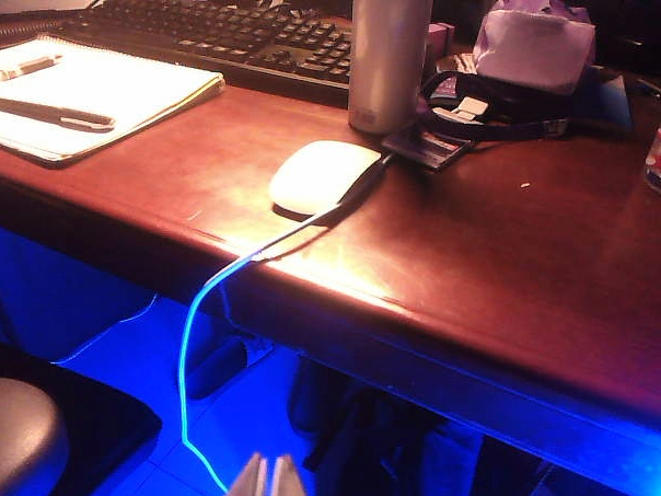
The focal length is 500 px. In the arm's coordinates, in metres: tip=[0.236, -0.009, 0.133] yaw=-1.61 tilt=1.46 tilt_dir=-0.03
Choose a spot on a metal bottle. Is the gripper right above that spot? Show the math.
Metal bottle: pixel (390, 60)
Going straight down, the gripper lands: below the picture
Offset right in the picture ≈ 0.062 m
Offset up in the picture ≈ 0.391 m
Picture right, in the arm's axes = (cos(yaw), sin(yaw)) = (cos(-1.61), sin(-1.61)) = (-0.039, -0.999)
Picture up, in the arm's axes = (-sin(yaw), cos(yaw)) = (0.999, -0.039)
Move = offset right × picture right + offset up × picture up = 0.062 × (-0.039, -0.999) + 0.391 × (0.999, -0.039) = (0.388, -0.077) m
New position = tip + move = (0.236, -0.009) + (0.388, -0.077) = (0.624, -0.086) m
Length of the move = √(0.388² + (-0.077)²) = 0.396 m
Lined up (within 0.02 m)? 0.396 ≥ 0.02, so no
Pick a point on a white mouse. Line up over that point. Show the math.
White mouse: pixel (324, 176)
Going straight down, the gripper lands: below the picture
Offset right in the picture ≈ 0.007 m
Offset up in the picture ≈ 0.290 m
Picture right, in the arm's axes = (cos(yaw), sin(yaw)) = (cos(-1.61), sin(-1.61)) = (-0.039, -0.999)
Picture up, in the arm's axes = (-sin(yaw), cos(yaw)) = (0.999, -0.039)
Move = offset right × picture right + offset up × picture up = 0.007 × (-0.039, -0.999) + 0.290 × (0.999, -0.039) = (0.289, -0.018) m
New position = tip + move = (0.236, -0.009) + (0.289, -0.018) = (0.525, -0.027) m
Length of the move = √(0.289² + (-0.018)²) = 0.290 m
Already lined up (within 0.02 m)? 0.290 ≥ 0.02, so no
